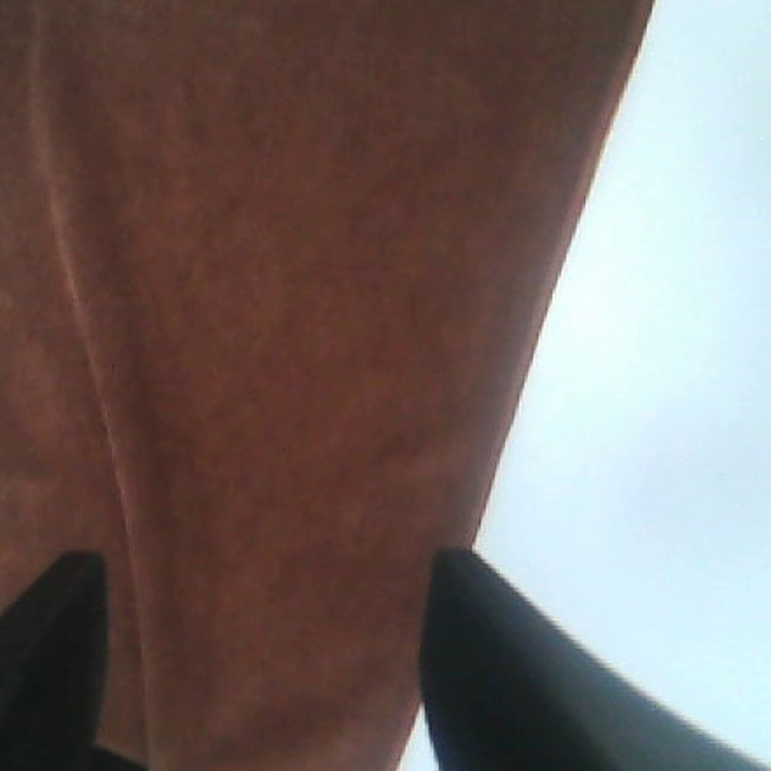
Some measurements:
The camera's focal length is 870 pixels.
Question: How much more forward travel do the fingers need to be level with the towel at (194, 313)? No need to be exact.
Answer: Around 21 cm

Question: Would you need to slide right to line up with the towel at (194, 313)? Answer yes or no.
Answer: No

